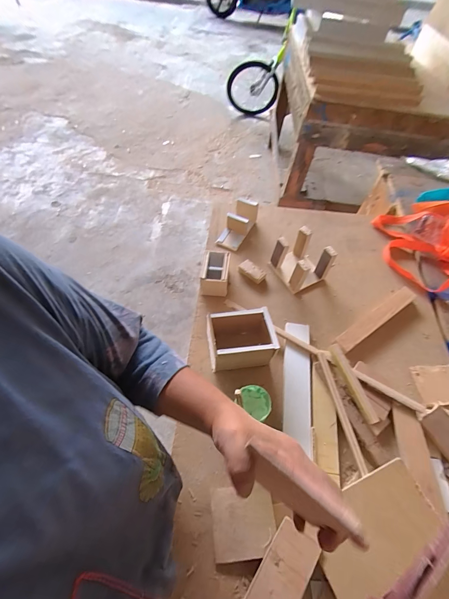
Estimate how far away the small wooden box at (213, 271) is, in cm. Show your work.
Endpoints: (216, 251), (212, 296)
Physical span ≈ 10.2 cm
Span in the image = √((216 - 212)² + (296 - 251)²) = 45 px
Focal length ≈ 290 px
Depth = focal length · physical span / span in the image = 290 · 10.2 / 45 = 65.7 cm
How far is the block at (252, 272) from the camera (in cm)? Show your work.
Endpoints: (240, 263), (263, 281)
Physical span ≈ 6.7 cm
Span in the image = √((263 - 240)² + (281 - 263)²) = 29 px
Depth = focal length · physical span / span in the image = 290 · 6.7 / 29 = 67.0 cm
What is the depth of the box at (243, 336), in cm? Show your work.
Endpoints: (208, 343), (276, 334)
Physical span ≈ 12.7 cm
Span in the image = √((276 - 208)² + (343 - 334)²) = 69 px
Depth = focal length · physical span / span in the image = 290 · 12.7 / 69 = 53.4 cm
